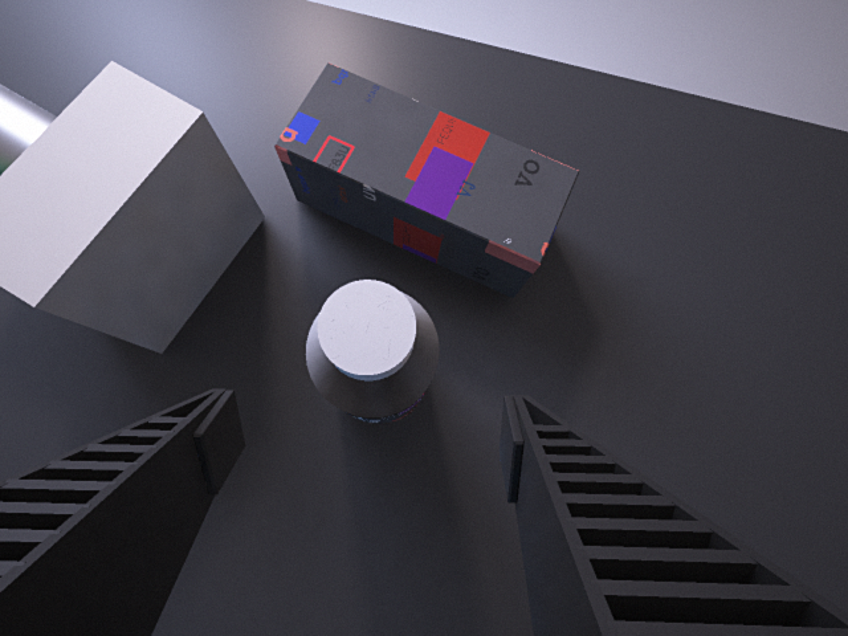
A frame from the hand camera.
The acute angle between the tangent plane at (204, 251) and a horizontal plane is 90°.
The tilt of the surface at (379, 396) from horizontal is 63°.
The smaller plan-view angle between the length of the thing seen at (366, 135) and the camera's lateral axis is 25°.
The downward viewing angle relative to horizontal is 75°.
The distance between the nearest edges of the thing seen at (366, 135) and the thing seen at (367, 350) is 5.0 centimeters.
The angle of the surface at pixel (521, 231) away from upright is 90°.
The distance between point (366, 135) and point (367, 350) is 13.8 centimeters.
